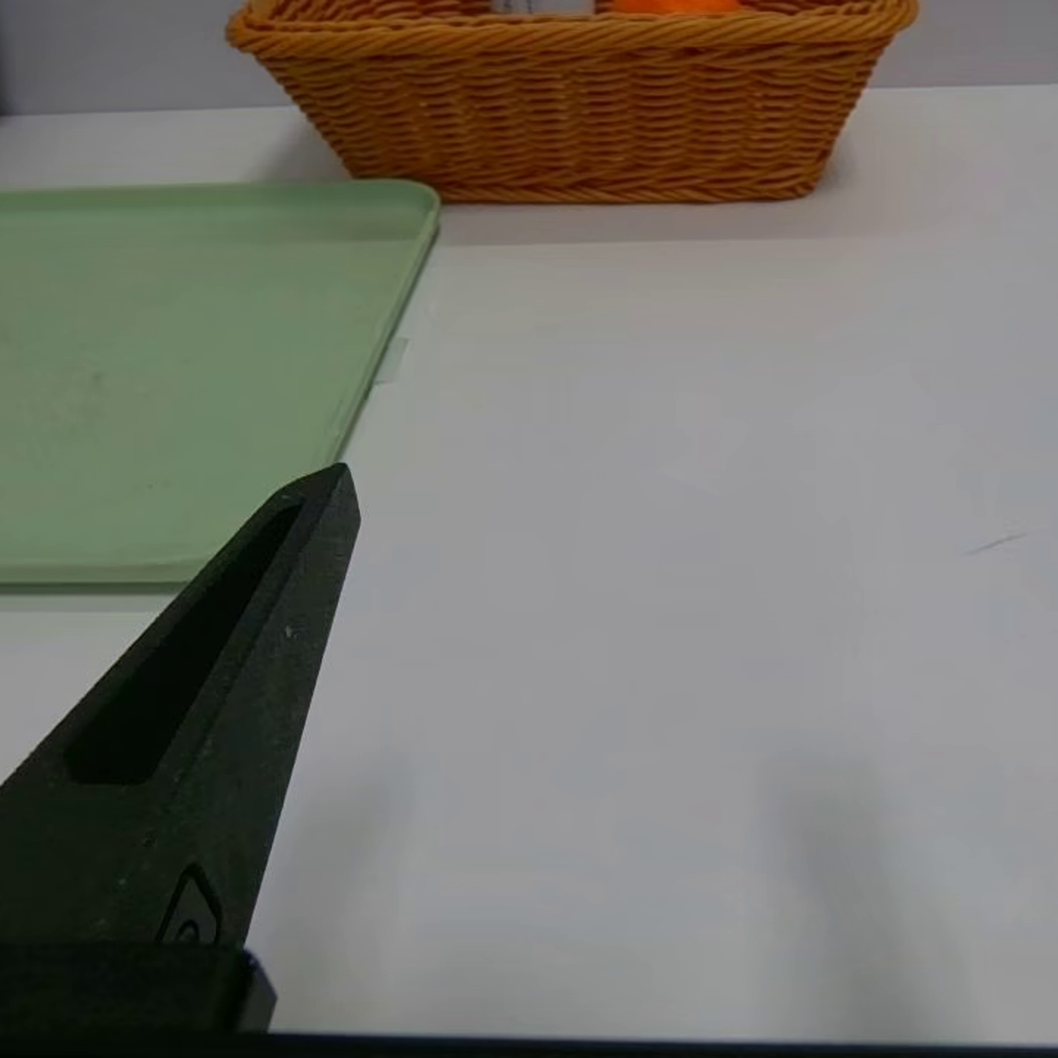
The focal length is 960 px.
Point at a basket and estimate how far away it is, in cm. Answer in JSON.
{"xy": [551, 108], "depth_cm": 41.1}
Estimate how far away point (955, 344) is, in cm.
34.7
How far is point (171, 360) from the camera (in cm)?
35.6
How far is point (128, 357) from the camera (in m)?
0.359
